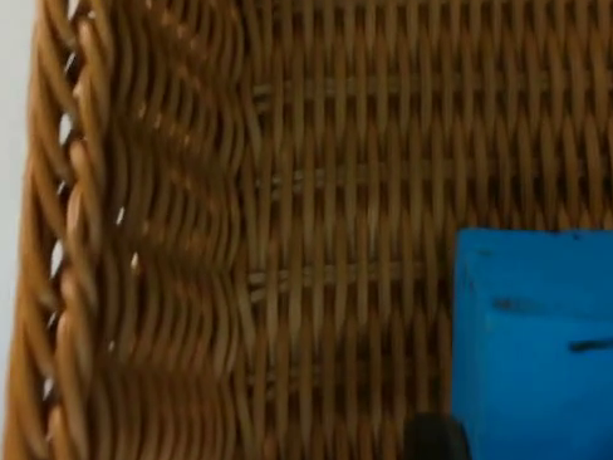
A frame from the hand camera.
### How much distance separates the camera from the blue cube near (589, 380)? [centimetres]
8.9 cm

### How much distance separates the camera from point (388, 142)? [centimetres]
19.3 cm

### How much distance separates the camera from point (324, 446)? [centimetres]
17.4 cm

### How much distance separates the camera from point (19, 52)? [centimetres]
21.7 cm

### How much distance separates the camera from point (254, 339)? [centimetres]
18.1 cm

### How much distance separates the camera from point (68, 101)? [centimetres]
14.1 cm

